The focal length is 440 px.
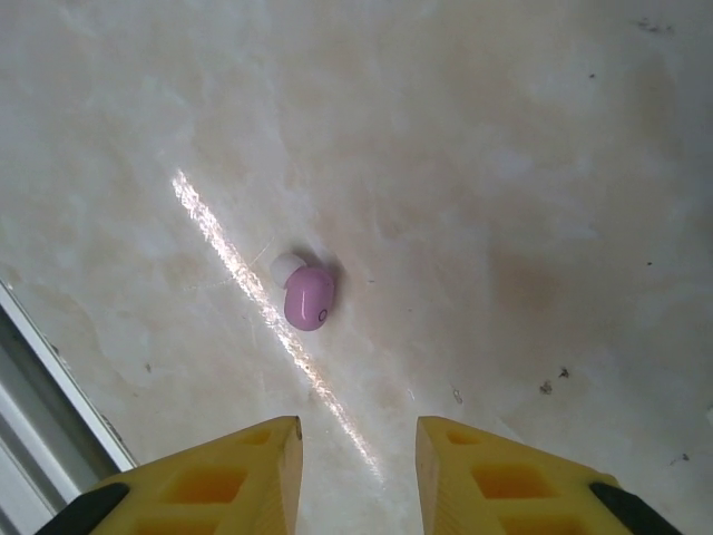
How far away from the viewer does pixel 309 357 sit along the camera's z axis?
0.525 ft

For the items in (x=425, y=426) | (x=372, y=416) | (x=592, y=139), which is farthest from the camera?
(x=372, y=416)

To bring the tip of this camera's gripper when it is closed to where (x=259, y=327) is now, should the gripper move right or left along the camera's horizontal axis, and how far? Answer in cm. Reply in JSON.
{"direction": "left", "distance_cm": 3.6}

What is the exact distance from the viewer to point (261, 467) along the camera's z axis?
6.9 cm

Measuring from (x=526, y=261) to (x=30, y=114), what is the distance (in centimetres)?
18.4

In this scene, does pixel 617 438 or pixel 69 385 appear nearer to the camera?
pixel 617 438

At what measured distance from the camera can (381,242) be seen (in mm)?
150

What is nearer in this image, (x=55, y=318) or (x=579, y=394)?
(x=579, y=394)

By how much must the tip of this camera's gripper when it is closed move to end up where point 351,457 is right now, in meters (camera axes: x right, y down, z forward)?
(-0.003, 0.034, 0.071)

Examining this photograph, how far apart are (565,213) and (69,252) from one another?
0.179 metres

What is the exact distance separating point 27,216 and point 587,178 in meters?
0.201

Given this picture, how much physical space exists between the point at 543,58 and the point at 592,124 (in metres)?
0.026

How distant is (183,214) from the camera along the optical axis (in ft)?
0.517

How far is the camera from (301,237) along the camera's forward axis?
0.504ft

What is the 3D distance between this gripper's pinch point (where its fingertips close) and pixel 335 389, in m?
0.068

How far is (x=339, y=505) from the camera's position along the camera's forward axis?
16.8cm

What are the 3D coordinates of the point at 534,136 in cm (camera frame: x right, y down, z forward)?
(5.6, -4.3, 13.9)

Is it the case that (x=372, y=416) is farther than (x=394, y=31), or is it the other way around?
(x=372, y=416)

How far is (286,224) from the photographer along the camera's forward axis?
153 millimetres

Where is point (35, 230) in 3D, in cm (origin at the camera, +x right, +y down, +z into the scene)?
(-12.3, -1.6, 16.6)

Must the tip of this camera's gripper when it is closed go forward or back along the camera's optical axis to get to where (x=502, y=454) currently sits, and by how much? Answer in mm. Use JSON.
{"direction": "back", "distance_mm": 21}

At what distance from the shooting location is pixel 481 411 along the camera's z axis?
15.5 cm

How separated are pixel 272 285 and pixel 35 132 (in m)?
0.105

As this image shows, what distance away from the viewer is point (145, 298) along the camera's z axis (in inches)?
6.48

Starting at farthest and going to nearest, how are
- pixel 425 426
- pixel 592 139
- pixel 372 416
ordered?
pixel 372 416, pixel 592 139, pixel 425 426

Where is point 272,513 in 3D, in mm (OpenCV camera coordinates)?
(-13, 37, 66)

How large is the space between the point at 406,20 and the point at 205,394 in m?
0.149
